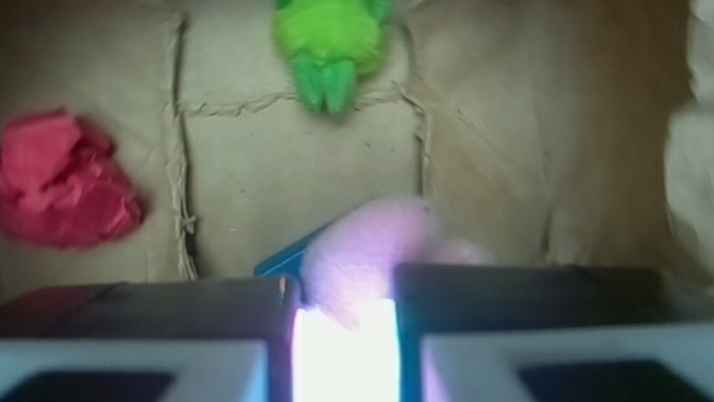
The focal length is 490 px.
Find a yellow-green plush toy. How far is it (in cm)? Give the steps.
Location: (330, 33)
Endpoints: (277, 13), (386, 17)
Apparent size = sqrt((386 - 277)^2 + (17 - 13)^2) = 109 px
Physical size: about 4.2 cm
Distance from the camera = focal length * physical size / apparent size = 490 * 4.2 / 109 = 18.9 cm
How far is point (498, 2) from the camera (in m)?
0.21
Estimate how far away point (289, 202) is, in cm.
22.2
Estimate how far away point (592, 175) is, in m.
0.21
